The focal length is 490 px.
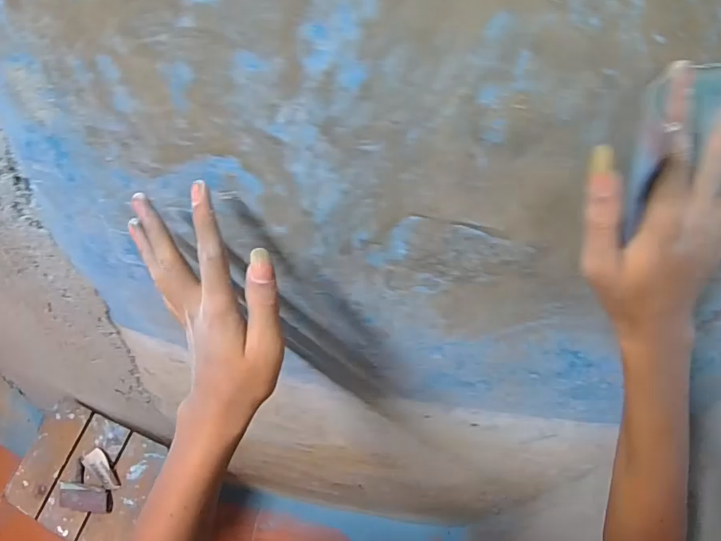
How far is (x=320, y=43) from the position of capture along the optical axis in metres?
0.231

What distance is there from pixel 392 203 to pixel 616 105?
0.508 ft

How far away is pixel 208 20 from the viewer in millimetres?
225

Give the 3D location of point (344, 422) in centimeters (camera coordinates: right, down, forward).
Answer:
(-2.1, 21.7, 67.6)

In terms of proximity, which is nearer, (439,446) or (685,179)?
(685,179)

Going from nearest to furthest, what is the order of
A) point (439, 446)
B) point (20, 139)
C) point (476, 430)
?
point (20, 139) → point (476, 430) → point (439, 446)

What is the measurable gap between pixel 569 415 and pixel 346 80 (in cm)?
50.4

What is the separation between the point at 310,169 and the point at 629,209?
7.63 inches

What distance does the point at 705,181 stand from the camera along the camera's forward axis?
217mm

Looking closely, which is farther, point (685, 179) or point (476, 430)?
point (476, 430)

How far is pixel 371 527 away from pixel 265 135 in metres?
1.295

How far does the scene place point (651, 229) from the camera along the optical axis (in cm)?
24.0

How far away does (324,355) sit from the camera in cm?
51.3

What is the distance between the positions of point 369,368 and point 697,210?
0.365 m

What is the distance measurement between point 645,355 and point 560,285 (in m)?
0.097

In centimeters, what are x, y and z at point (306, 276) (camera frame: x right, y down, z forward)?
(-4.4, 0.5, 40.0)

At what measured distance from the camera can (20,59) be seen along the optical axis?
25.8 cm

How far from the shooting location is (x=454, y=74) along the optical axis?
0.233 meters

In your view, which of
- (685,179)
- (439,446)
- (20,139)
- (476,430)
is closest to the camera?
(685,179)

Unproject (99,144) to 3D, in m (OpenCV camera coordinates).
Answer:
(-0.194, -0.090, 0.319)

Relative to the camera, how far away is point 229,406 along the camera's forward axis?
1.080ft

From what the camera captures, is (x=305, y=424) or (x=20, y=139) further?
(x=305, y=424)

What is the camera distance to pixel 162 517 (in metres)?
0.320
